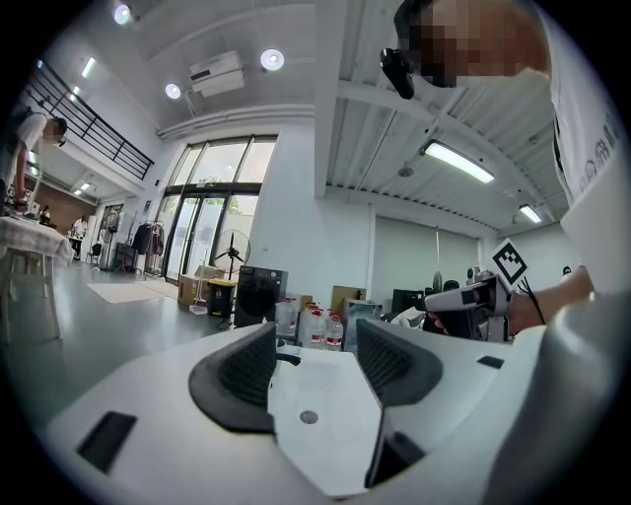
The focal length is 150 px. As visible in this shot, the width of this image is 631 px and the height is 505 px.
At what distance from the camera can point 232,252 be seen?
2325 millimetres

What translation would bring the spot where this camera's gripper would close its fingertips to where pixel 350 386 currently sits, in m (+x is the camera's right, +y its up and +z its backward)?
(0.114, -0.403, -0.276)

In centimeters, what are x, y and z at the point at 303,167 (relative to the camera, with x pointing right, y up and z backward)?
(-23.1, 175.3, -289.7)

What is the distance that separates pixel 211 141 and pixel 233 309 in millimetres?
4851

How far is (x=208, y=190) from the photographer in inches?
121.35

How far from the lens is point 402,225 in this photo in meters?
2.865

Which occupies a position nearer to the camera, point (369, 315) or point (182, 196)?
point (369, 315)

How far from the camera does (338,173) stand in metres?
2.328

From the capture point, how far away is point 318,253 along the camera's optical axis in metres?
2.614

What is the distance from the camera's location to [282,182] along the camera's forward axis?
283.4 centimetres

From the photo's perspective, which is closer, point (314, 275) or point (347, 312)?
point (347, 312)

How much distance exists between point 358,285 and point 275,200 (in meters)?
2.224

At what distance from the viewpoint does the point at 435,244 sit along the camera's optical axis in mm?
2801

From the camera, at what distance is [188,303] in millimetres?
1895

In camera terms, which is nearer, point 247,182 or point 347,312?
point 347,312

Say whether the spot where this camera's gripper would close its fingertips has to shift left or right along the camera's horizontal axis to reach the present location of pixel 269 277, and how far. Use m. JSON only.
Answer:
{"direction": "left", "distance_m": 0.562}

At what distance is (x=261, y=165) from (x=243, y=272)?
2812 mm

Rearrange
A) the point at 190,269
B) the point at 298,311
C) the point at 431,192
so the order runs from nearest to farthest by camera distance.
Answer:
the point at 298,311
the point at 431,192
the point at 190,269

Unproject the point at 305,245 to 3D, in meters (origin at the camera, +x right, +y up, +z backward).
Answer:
(-0.160, 0.089, -2.635)

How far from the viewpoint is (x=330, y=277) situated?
254.9 cm

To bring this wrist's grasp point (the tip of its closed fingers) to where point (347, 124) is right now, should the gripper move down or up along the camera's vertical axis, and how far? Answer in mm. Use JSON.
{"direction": "up", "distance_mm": 1505}

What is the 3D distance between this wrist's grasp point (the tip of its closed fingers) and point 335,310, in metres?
2.521

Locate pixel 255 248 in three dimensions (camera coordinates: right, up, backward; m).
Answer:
(-1.066, 0.037, -2.618)

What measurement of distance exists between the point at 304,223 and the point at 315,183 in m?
0.736

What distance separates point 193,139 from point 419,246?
6925mm

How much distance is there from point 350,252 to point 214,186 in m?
3.503

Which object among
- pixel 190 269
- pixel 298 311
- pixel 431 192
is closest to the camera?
pixel 298 311
